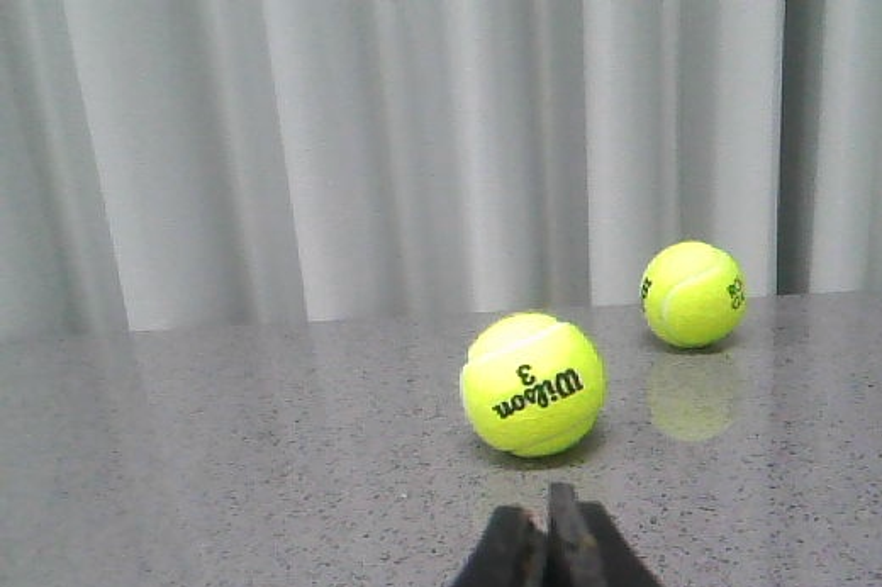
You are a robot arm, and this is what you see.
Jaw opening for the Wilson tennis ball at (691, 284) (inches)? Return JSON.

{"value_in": 2.5}

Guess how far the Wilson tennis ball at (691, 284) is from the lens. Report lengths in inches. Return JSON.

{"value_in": 20.1}

